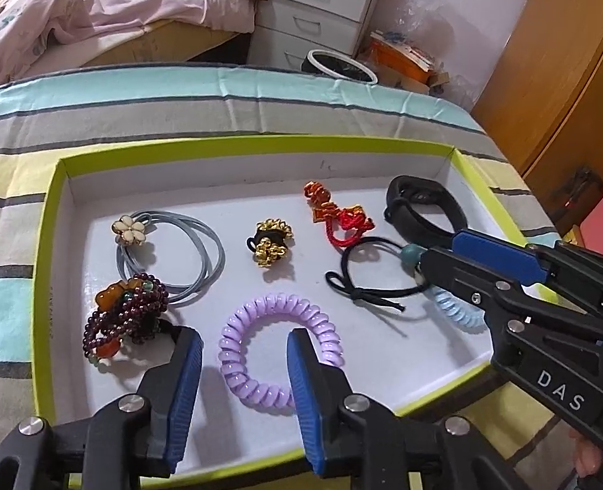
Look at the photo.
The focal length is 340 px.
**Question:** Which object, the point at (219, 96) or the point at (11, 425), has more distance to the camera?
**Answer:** point at (219, 96)

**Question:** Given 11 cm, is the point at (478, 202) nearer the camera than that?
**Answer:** no

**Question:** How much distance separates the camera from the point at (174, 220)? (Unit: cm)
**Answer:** 16.7

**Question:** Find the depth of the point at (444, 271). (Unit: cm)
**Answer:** 15.4

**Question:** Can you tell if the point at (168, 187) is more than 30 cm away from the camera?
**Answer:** no

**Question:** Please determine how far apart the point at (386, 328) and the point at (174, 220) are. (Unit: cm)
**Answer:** 12.3

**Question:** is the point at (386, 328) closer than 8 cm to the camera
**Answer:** no

